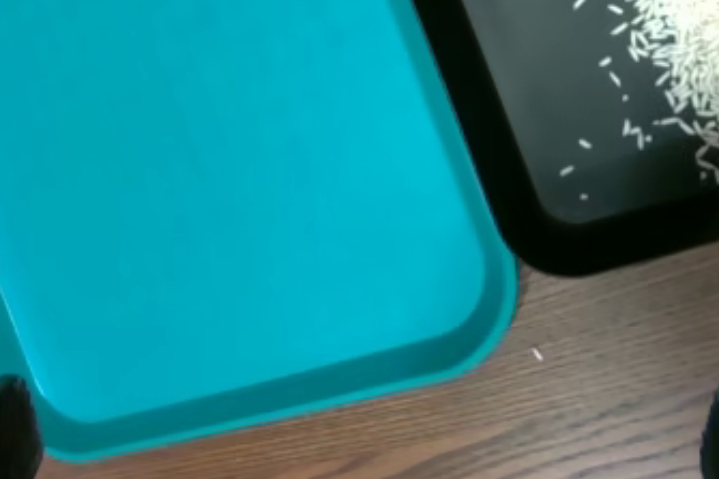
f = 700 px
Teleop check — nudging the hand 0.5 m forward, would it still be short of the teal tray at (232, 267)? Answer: no
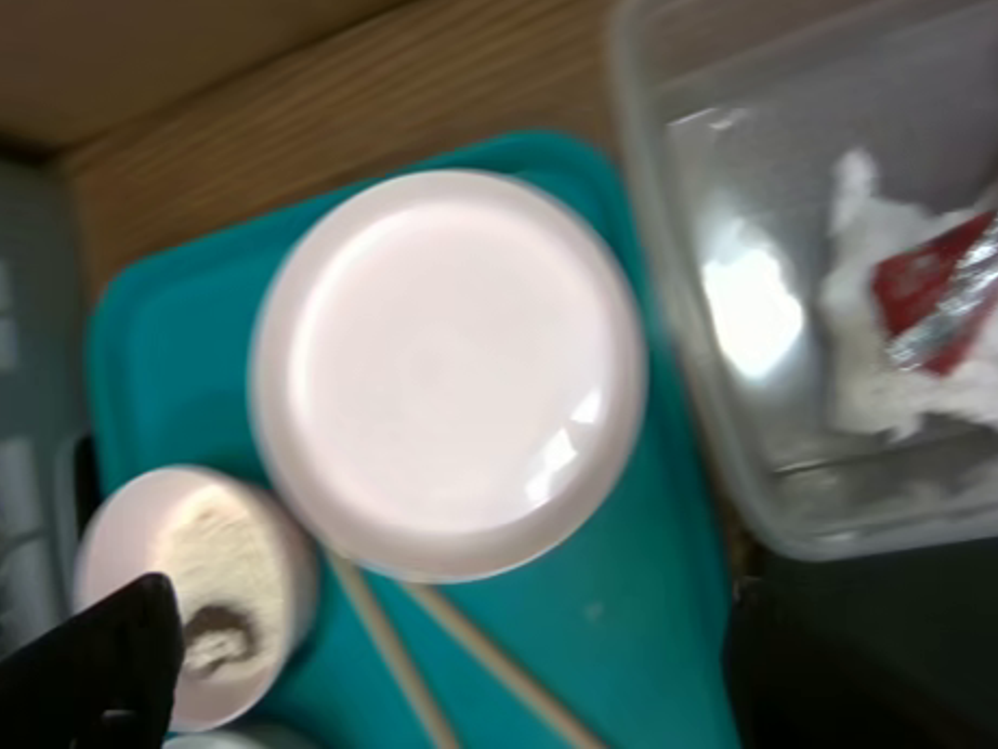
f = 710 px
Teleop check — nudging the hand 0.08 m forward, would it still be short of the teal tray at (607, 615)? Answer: yes
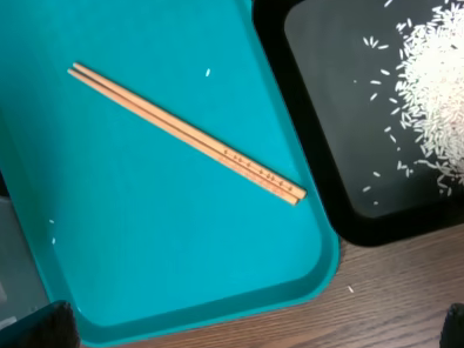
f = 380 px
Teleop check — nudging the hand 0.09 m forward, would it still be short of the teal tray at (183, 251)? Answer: yes
